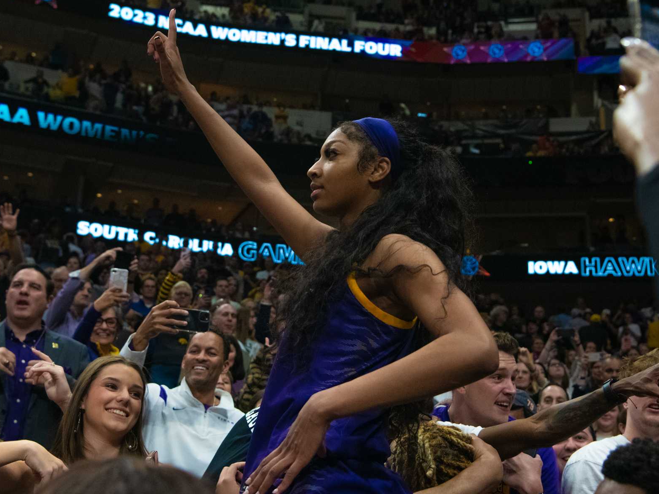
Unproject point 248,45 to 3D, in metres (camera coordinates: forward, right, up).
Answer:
(22.54, -2.29, 5.72)

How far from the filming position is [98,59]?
76.4ft

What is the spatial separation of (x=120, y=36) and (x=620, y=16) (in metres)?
14.7

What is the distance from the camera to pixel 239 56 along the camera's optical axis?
78.6 feet

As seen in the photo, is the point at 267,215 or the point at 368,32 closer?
the point at 267,215

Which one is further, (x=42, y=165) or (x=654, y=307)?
(x=42, y=165)

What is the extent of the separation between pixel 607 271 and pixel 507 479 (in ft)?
55.9

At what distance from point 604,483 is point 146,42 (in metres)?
24.7

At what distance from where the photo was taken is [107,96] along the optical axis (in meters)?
19.8

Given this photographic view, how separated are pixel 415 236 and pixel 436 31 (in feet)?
78.1

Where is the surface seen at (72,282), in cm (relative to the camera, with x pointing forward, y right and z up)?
(538, -172, -24)

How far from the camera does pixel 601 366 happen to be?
7.21 metres

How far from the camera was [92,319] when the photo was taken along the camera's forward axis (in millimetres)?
4811

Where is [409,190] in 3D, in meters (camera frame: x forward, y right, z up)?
(1.93, 0.19, 0.14)

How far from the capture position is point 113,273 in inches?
176

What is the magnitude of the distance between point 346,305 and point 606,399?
3.75 ft

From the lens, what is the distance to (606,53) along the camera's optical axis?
74.1 feet

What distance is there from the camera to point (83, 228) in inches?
666

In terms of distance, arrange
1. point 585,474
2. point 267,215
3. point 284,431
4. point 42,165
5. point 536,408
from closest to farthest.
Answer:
point 284,431 < point 267,215 < point 585,474 < point 536,408 < point 42,165

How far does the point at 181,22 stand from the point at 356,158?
2102 centimetres

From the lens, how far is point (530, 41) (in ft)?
76.1

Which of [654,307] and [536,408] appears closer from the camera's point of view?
[536,408]

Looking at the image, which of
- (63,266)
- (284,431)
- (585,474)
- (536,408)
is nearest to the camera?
(284,431)
